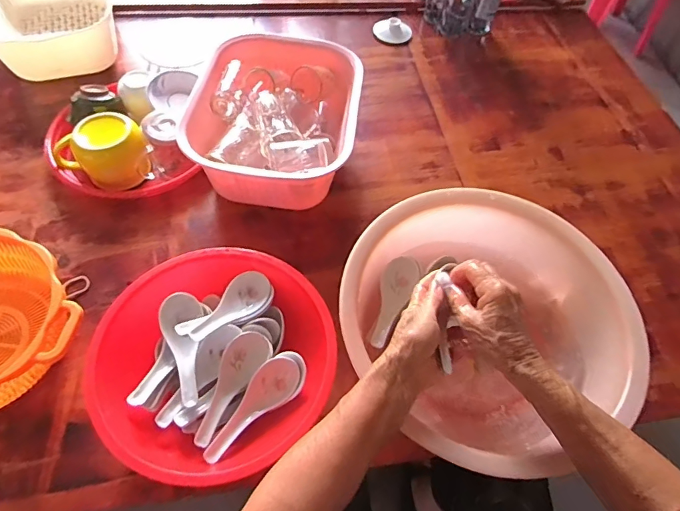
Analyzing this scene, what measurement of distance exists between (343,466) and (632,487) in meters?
0.23

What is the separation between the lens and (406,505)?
0.88m

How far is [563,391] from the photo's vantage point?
1.255ft

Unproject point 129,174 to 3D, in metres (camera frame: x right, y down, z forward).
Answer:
(-0.300, -0.116, 0.629)

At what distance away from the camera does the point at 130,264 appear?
601 mm

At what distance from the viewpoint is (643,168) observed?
76.7cm

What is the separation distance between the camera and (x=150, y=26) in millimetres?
886

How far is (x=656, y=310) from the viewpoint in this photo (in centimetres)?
62.0

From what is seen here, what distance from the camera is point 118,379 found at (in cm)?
45.9

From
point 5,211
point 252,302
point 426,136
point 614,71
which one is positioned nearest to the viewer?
point 252,302

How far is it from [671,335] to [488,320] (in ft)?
1.22

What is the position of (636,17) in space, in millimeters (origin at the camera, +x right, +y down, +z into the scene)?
(1181, -944, 1754)

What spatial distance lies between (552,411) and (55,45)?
917 mm

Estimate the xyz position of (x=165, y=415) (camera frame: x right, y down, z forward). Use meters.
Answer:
(-0.182, 0.167, 0.460)

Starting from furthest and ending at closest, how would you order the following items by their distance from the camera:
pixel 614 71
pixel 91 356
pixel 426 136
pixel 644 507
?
pixel 614 71
pixel 426 136
pixel 91 356
pixel 644 507

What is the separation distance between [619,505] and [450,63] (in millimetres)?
798

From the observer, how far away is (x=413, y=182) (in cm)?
71.7

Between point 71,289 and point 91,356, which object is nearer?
point 91,356

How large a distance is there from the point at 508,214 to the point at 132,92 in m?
0.60

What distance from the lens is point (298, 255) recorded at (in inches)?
24.38

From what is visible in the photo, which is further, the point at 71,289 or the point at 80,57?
the point at 80,57

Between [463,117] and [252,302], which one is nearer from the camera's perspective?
[252,302]

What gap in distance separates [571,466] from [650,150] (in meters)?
0.64
